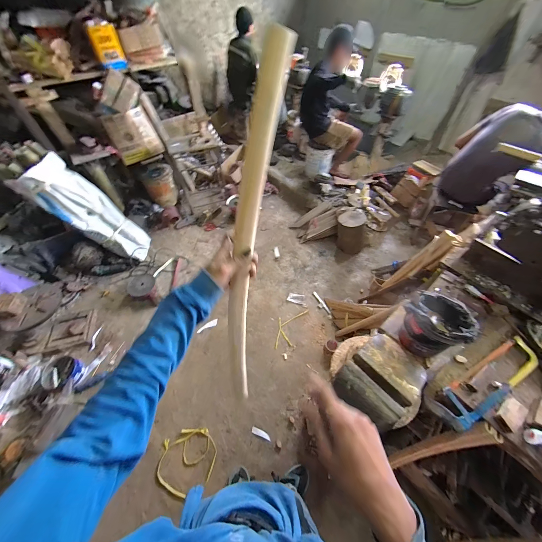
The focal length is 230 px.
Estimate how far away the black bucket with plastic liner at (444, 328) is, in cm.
59.0
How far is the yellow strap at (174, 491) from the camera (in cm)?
119.5
